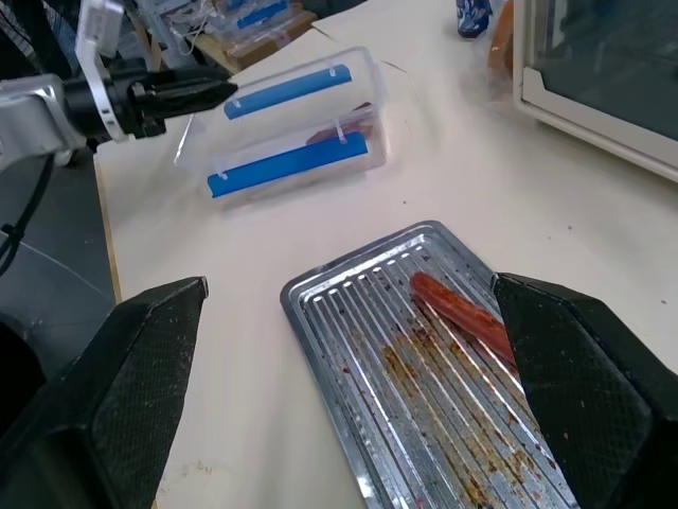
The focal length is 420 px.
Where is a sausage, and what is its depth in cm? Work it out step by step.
Location: (477, 320)
Endpoints: (459, 326), (475, 305)
Span in the image = √((475 − 459)² + (326 − 305)²) = 26 px
Physical span ≈ 1.6 cm
Depth = focal length × physical span / span in the image = 420 × 1.6 / 26 = 25.8 cm
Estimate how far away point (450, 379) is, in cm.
23.2
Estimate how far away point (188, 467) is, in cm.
25.9
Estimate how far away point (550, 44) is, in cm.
31.3
